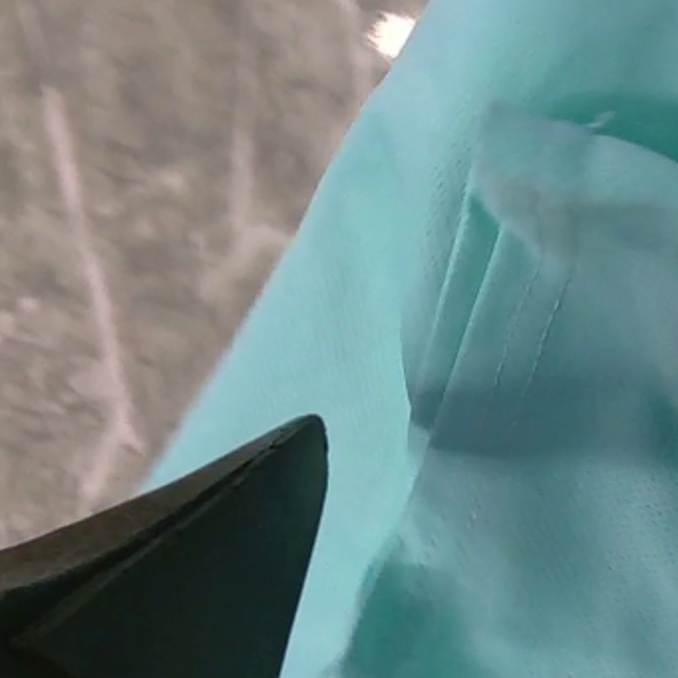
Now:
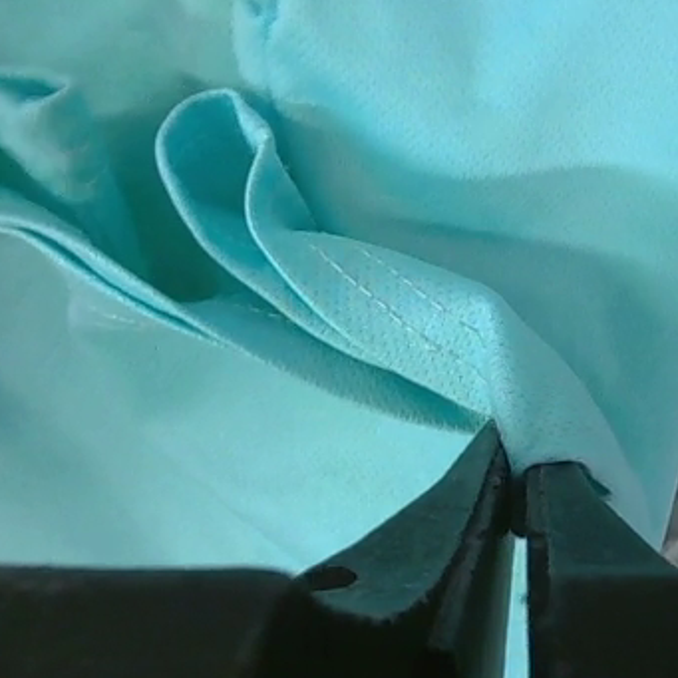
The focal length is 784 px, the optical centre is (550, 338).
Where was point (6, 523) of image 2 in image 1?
out of view
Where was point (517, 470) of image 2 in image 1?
on the gripper
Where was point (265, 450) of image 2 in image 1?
out of view
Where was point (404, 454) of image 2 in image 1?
out of view
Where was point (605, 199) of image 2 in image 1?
out of view
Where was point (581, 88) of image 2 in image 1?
out of view
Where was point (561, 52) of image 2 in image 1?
out of view
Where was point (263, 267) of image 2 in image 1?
out of view
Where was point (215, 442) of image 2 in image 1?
out of view
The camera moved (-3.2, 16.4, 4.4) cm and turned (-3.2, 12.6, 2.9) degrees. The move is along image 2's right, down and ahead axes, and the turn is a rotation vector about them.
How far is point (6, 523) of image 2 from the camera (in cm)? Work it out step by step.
Same point in image 1: out of view, so can't triangulate
Depth ≈ 22.6 cm
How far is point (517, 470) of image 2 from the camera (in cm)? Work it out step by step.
Same point in image 1: it moves with the camera, so can't triangulate
Depth ≈ 11.4 cm
